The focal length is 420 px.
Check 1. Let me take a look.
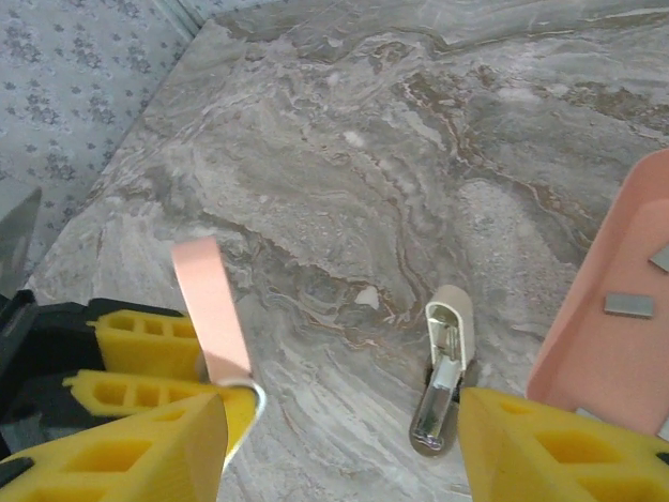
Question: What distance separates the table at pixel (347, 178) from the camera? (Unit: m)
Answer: Looks like 0.408 m.

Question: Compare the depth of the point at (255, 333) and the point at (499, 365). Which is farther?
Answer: It would be the point at (255, 333).

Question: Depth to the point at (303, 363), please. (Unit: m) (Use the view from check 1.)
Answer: Maybe 0.334 m.

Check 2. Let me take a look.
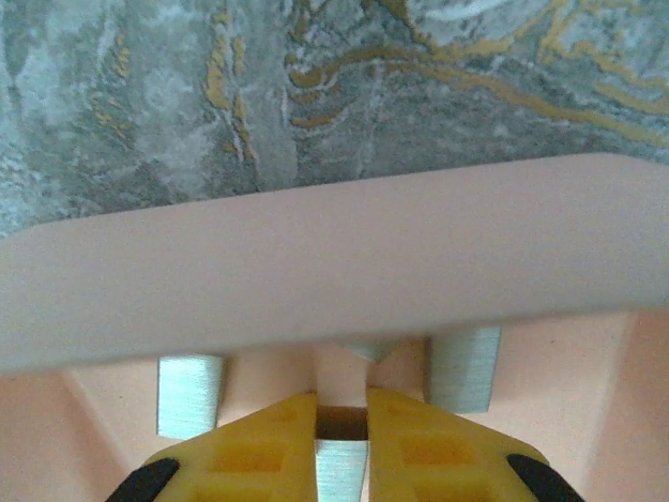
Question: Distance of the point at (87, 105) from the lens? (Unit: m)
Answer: Around 0.062 m.

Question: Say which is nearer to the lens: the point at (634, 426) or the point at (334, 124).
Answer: Should be the point at (334, 124).

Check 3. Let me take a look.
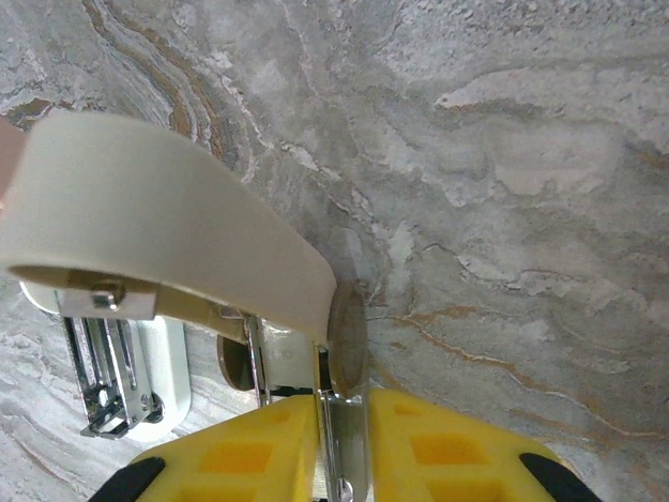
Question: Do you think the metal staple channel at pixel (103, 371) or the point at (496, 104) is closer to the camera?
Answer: The point at (496, 104) is in front.

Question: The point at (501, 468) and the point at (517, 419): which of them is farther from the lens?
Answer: The point at (517, 419), by depth.

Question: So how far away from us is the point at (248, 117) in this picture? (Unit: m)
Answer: It's 0.107 m away.

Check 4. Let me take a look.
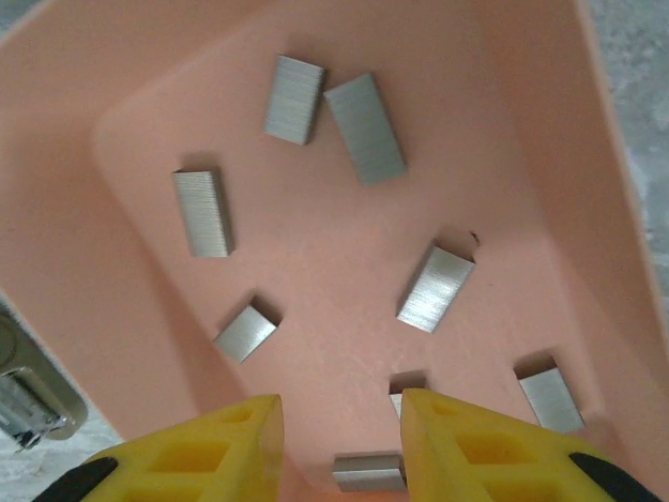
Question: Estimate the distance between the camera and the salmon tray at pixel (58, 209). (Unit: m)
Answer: The camera is 0.110 m from the salmon tray at pixel (58, 209).

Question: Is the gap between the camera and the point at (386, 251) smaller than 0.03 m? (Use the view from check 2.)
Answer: no

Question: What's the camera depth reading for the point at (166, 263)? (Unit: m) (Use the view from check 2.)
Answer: About 0.052 m.

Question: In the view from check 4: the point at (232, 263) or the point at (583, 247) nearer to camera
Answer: The point at (583, 247) is in front.

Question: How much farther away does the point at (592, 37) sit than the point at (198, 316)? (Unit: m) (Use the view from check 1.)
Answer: About 0.212 m further away.

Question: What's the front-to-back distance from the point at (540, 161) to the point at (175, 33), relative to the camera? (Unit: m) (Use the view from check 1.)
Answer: My estimate is 0.448 m.

